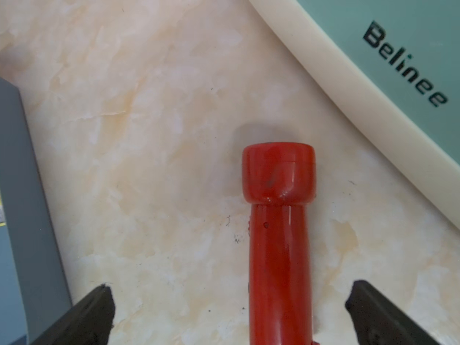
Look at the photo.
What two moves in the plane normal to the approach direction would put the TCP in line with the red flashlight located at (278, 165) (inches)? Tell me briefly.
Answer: Adjust 1.0 in to the right and 0.9 in up.
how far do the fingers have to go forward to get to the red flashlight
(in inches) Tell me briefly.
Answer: That'd be 2.4 in.
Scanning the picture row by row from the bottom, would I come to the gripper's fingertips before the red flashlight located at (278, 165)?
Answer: Yes.
